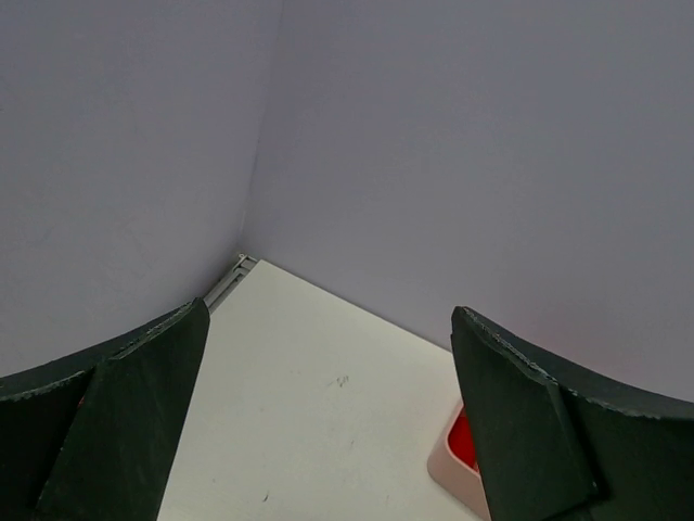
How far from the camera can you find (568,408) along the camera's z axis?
0.07 metres

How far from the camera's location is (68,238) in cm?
37.9

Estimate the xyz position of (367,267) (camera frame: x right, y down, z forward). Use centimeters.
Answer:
(3.7, 0.6, 76.5)

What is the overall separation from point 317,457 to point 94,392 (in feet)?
1.87

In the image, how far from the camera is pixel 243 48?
520 mm

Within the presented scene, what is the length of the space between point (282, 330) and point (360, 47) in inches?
17.94

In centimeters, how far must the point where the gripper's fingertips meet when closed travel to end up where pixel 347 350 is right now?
62.1

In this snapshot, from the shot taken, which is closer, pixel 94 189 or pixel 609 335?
pixel 94 189

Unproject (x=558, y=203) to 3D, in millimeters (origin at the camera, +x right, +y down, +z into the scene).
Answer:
(292, -83, 592)

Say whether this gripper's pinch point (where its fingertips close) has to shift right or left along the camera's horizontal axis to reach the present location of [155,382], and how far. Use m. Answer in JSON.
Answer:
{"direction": "left", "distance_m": 0.044}

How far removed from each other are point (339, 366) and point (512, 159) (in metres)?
0.42

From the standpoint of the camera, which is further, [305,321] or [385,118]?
[305,321]

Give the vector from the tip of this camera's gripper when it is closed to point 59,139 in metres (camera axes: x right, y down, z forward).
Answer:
(-0.212, -0.113, 0.177)

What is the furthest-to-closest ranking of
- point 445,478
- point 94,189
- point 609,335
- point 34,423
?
point 609,335, point 445,478, point 94,189, point 34,423

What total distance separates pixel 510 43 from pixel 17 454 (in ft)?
1.92

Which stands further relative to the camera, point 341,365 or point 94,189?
point 341,365

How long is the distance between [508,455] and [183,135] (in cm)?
47.8

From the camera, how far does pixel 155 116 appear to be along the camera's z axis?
0.42 m

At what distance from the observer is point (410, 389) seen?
28.81 inches

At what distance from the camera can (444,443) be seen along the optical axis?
592 millimetres

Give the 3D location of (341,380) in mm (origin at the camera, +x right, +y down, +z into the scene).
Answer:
(-8, 189, 706)

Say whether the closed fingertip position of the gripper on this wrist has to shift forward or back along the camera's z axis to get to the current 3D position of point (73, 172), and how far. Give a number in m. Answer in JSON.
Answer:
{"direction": "forward", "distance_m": 0.203}

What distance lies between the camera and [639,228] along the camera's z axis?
0.57 m

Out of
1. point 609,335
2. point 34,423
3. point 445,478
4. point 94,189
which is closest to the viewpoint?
point 34,423

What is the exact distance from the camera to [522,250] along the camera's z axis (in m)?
0.65

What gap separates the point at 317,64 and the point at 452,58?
18.4cm

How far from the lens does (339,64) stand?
588 millimetres
